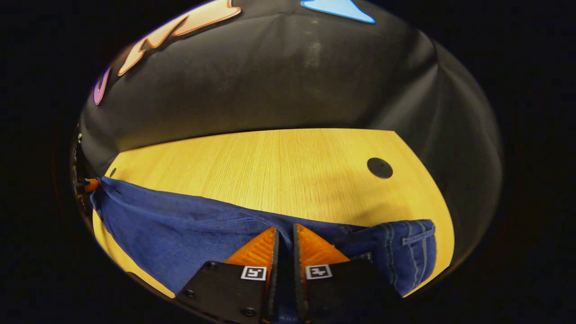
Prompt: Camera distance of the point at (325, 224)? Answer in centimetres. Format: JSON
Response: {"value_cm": 16.4}

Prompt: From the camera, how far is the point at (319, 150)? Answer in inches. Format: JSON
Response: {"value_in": 11.2}

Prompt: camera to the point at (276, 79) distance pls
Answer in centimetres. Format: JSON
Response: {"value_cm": 25.4}

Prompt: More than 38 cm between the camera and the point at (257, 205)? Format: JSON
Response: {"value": false}

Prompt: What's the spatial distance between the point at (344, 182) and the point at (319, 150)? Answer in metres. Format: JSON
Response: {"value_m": 0.095}

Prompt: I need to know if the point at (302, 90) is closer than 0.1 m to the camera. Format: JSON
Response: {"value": false}

